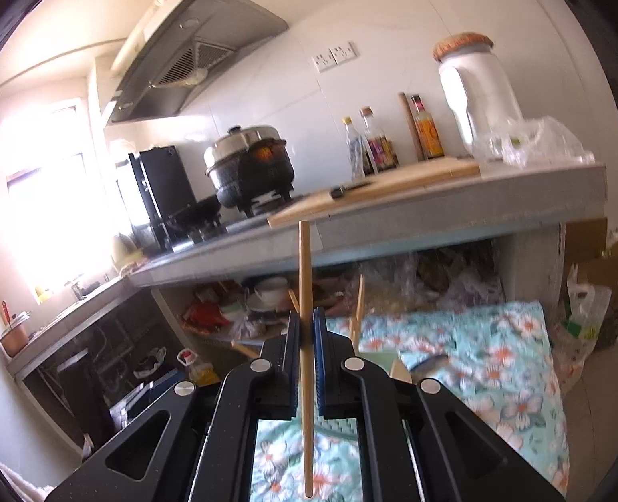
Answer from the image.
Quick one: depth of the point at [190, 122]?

Around 1174 millimetres

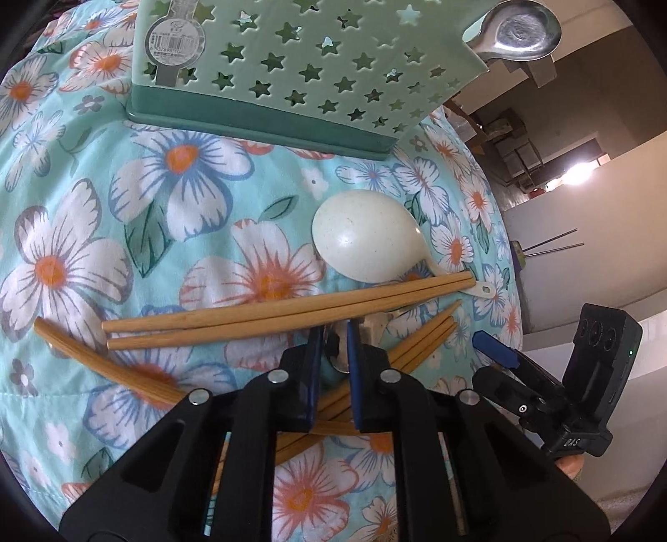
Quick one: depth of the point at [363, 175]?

Around 155 millimetres

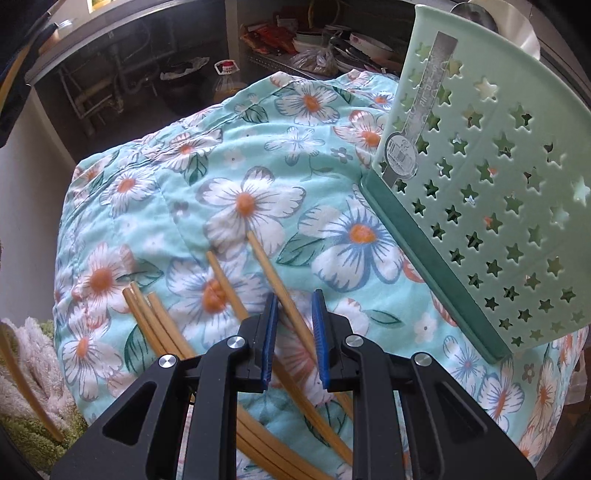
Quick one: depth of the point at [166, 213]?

Around 144 millimetres

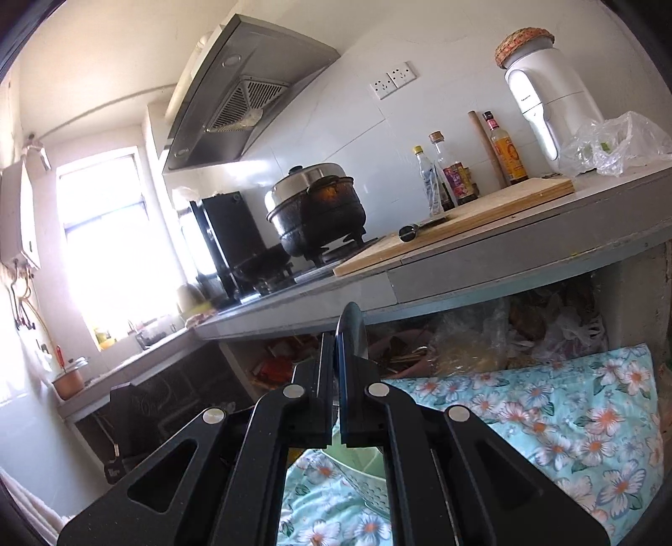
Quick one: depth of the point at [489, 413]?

Around 322 millimetres

